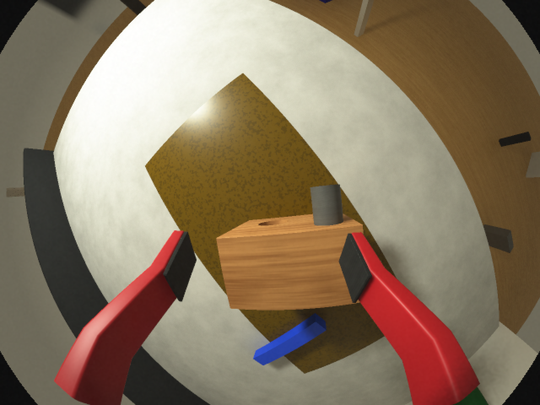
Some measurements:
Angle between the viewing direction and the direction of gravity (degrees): 10
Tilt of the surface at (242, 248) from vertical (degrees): 90
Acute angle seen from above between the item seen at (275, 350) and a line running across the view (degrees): 47
